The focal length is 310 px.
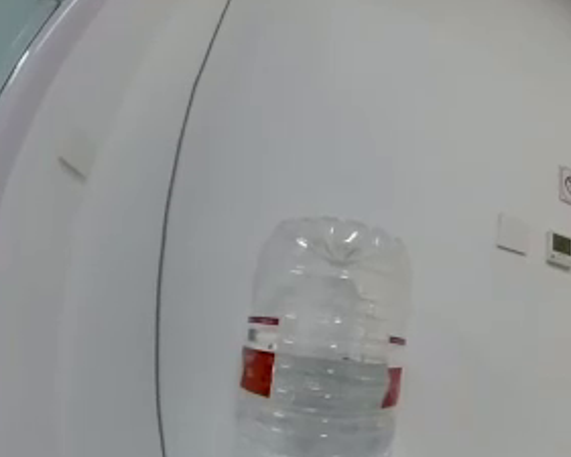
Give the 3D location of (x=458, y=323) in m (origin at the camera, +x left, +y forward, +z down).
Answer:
(-0.370, 0.572, 0.195)

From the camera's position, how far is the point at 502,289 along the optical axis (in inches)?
23.11

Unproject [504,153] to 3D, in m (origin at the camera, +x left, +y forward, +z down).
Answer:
(-0.556, 0.710, -0.243)

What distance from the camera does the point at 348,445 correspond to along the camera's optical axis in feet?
1.029

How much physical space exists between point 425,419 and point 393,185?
1.752ft

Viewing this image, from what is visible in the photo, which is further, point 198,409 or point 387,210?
point 387,210

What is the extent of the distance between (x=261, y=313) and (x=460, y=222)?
51.3cm

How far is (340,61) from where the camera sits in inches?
32.22

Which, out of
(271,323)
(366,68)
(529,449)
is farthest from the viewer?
(366,68)

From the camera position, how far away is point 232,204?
0.695m

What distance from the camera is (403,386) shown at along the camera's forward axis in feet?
1.770

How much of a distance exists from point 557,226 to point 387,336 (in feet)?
2.175

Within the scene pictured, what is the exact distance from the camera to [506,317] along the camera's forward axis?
56.3cm

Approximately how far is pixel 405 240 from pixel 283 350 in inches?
15.89

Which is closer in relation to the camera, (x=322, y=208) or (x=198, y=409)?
(x=198, y=409)

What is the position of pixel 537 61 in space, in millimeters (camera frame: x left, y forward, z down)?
(-780, 839, -658)

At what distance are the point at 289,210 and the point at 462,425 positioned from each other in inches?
24.15

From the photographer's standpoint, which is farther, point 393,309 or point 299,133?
point 299,133

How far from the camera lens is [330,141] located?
2.407 feet

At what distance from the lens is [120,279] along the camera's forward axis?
66.3cm

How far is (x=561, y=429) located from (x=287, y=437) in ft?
2.419

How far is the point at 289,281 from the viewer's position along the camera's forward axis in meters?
0.408

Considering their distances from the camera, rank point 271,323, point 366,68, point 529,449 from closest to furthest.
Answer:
point 271,323
point 529,449
point 366,68
